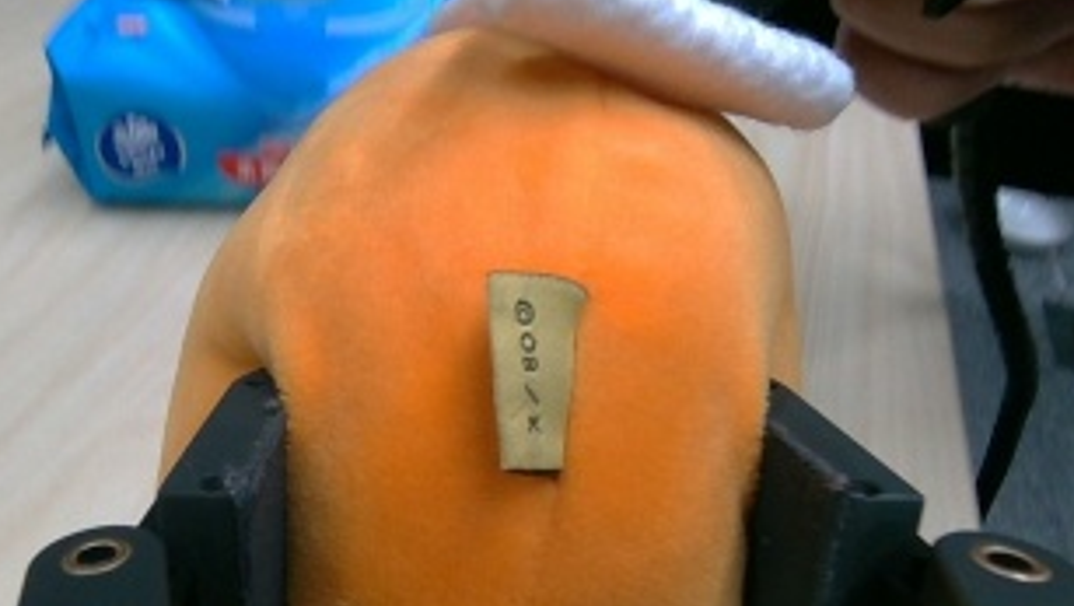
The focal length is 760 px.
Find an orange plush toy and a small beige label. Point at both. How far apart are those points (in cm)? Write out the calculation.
Orange plush toy: at (498, 281), depth ≈ 7.8 cm
Small beige label: at (540, 303), depth ≈ 7.8 cm
Difference across the image ≈ 0.5 cm
Depth difference = 7.8 - 7.8 = 0.0 cm
Total distance = √(difference across the image² + depth difference²) = √(0.5² + 0.0²) = 0.5 cm
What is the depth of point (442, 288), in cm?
8.0
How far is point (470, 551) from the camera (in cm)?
7.7
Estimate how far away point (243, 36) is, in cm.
28.9
